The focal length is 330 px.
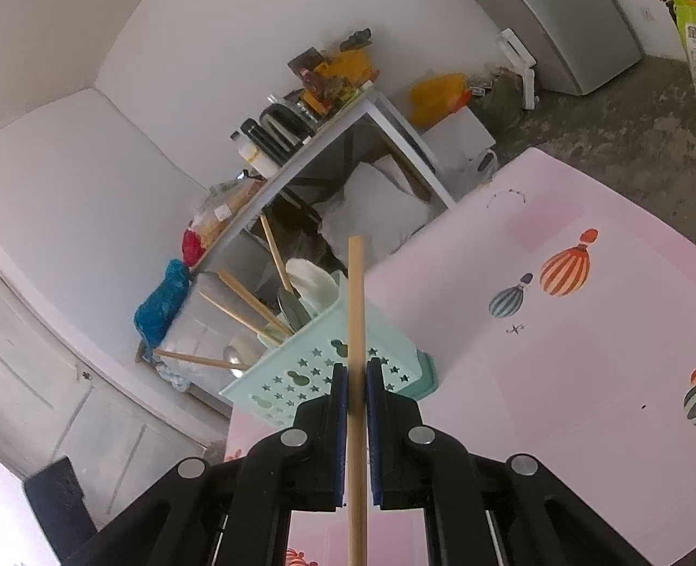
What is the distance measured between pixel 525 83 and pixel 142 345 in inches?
105.61

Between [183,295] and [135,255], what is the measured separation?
0.903m

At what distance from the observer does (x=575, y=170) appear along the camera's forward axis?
369 millimetres

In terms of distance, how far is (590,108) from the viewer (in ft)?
3.970

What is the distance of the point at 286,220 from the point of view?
2.144 metres

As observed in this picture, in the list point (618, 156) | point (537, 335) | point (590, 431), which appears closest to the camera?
point (590, 431)

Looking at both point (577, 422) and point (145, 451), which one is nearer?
point (577, 422)

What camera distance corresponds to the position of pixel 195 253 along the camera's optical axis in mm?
1359

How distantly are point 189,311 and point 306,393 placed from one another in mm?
1042

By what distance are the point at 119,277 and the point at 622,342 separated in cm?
216.5

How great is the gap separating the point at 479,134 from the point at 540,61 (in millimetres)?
685

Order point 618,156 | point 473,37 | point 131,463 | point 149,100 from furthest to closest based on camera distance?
point 149,100
point 473,37
point 131,463
point 618,156

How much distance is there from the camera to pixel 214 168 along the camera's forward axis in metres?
2.469

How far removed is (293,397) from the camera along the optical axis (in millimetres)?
325

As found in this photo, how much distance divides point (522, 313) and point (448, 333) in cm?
9.1

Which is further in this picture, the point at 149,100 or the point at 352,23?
the point at 149,100

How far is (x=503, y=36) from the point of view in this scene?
1.473 m

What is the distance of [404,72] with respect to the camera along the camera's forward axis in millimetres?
1851

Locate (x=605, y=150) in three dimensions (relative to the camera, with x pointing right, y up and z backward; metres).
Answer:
(1.040, 0.547, -0.972)

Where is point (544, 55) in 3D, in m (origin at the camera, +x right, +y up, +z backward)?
(1.092, 1.290, -1.299)

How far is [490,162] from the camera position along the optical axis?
44.58 inches

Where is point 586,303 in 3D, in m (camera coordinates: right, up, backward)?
(0.214, -0.017, -0.243)

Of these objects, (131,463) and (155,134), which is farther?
(155,134)
